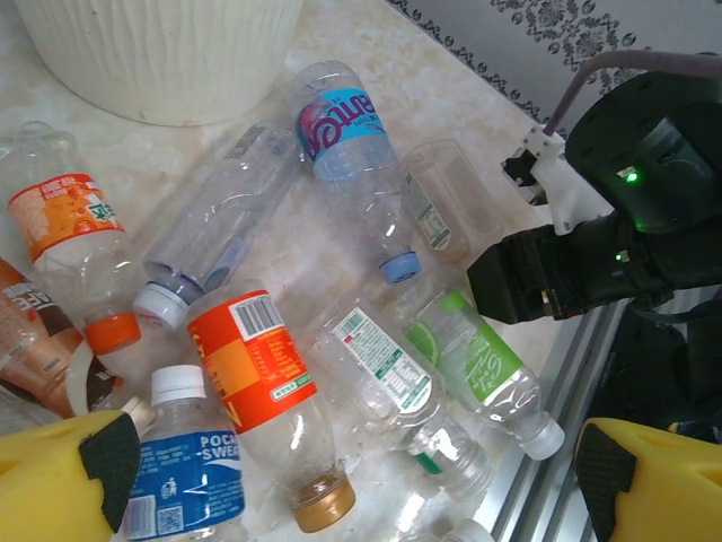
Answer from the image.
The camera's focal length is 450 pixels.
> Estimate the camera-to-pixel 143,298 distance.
Roughly 0.280 m
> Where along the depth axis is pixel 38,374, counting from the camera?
Roughly 0.244 m
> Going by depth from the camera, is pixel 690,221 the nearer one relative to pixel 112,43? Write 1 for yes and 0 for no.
1
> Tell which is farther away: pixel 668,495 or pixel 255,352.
Pixel 255,352
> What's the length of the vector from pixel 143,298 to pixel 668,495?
Roughly 0.280 m
